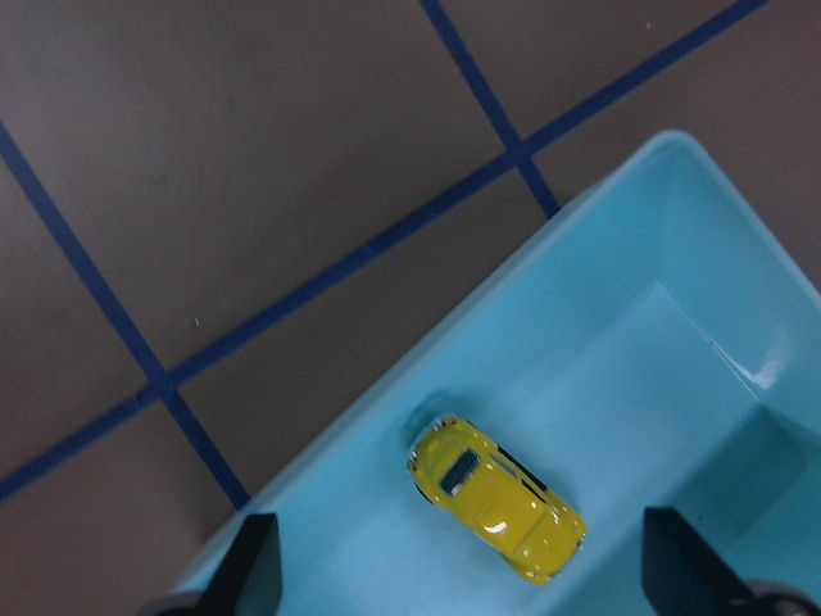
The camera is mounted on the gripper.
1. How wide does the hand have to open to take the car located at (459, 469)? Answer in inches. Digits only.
1.7
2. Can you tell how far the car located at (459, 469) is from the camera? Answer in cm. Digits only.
31.5
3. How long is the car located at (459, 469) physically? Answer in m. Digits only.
0.104
